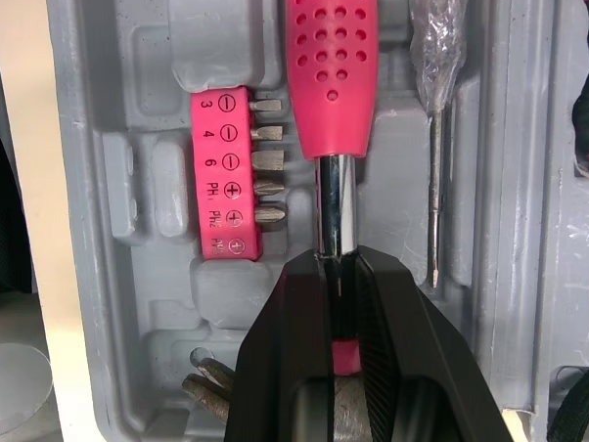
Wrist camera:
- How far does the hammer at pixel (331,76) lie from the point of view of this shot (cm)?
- Depth: 8.9 cm.
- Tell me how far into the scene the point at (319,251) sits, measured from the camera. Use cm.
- Roughly 10.0 cm from the viewpoint.
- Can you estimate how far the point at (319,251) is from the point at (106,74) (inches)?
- Best guess: 3.2 in.
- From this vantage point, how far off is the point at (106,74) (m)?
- About 0.111 m.
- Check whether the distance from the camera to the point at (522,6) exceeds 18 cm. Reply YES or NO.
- NO.
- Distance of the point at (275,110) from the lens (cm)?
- Depth: 10.7 cm.
